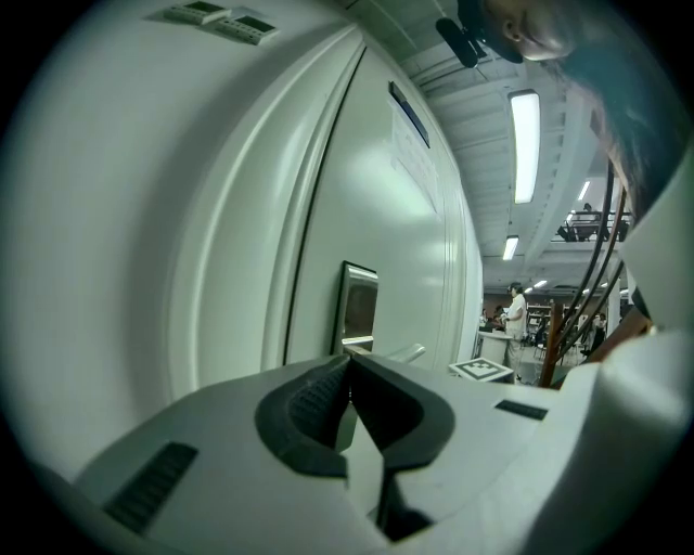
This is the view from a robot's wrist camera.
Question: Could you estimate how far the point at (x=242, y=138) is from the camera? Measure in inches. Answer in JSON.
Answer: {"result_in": 3.9}

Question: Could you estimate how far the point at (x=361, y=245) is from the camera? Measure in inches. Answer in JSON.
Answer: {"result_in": 9.3}

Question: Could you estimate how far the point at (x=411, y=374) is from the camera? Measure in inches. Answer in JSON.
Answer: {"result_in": 2.9}

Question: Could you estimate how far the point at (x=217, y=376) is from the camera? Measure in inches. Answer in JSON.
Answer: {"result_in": 3.8}

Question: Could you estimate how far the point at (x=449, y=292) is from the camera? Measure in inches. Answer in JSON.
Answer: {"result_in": 24.6}

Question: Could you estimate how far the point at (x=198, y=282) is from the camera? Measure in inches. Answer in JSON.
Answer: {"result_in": 3.5}

